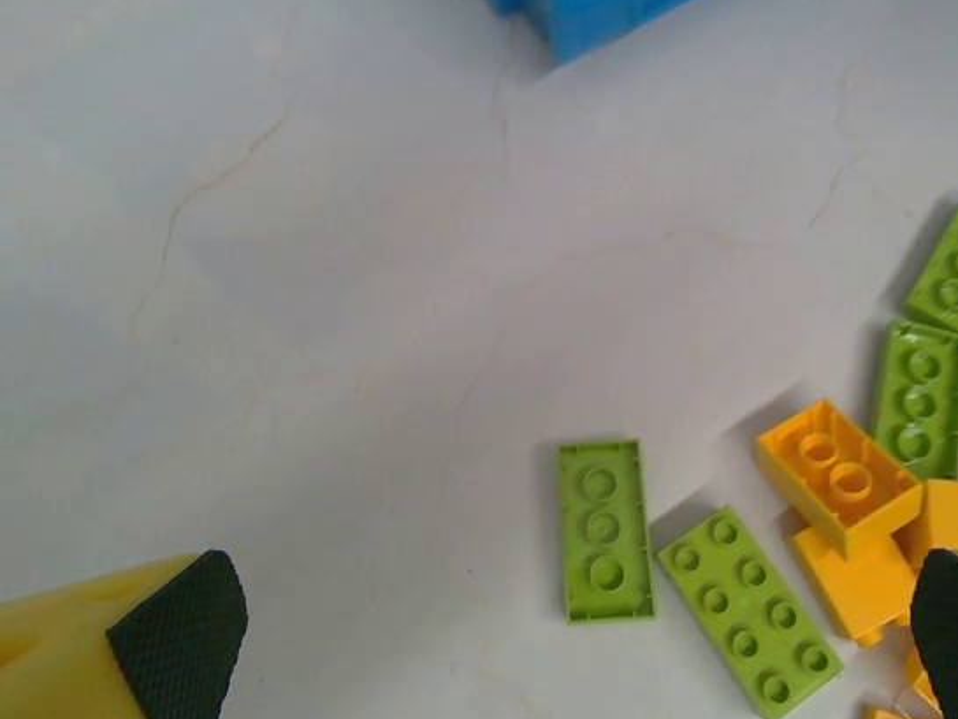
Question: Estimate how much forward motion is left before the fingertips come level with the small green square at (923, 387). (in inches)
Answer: 6.4

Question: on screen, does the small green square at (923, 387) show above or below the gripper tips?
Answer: above

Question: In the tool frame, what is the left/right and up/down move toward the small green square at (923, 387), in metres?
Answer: right 0.137, down 0.064

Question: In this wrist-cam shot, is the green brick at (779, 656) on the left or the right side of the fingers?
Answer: right

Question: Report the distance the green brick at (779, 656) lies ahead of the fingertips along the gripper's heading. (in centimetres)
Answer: 8.8

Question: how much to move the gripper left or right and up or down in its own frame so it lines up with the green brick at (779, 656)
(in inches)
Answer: right 2.7, down 4.8

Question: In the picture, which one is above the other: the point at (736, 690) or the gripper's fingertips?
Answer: the gripper's fingertips

